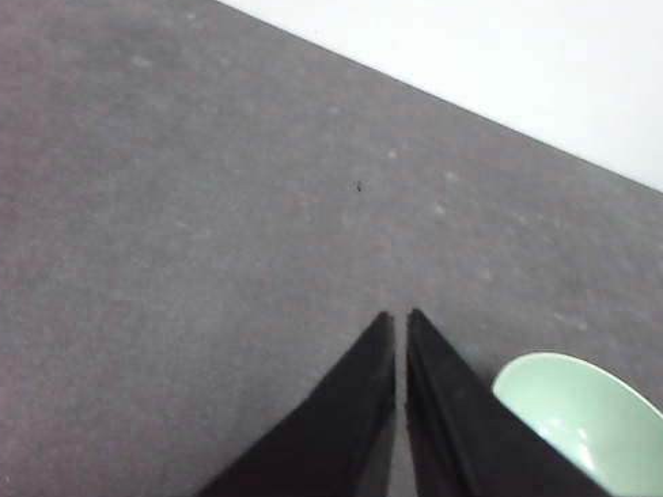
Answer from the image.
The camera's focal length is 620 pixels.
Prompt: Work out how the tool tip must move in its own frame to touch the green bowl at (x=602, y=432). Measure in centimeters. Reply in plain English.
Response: To touch the green bowl at (x=602, y=432), the robot must shift its gripper 11.7 centimeters right, 19.4 centimeters down and 18.4 centimeters forward.

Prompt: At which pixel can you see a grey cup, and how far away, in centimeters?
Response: I can't answer that: there isn't a grey cup in the photo.

